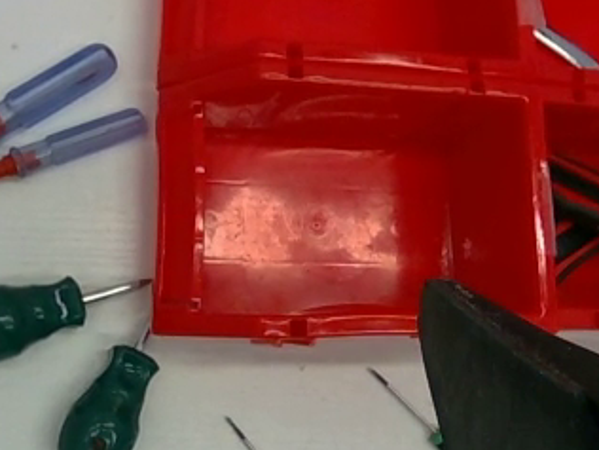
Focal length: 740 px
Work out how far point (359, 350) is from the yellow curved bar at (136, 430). No yellow curved bar in view.
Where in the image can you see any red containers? (313, 204)
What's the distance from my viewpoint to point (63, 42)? 369 mm.
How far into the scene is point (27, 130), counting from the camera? 354 mm.
